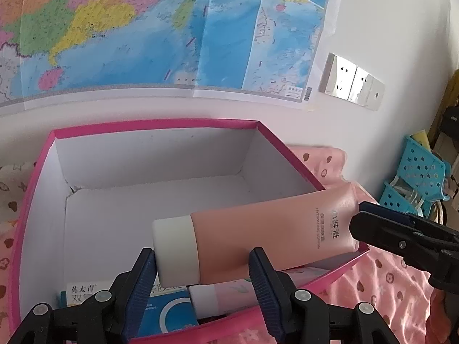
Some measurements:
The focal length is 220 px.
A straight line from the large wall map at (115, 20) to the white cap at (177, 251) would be 27 cm long.
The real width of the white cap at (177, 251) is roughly 2 cm.
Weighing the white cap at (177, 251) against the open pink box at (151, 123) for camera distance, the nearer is the white cap.
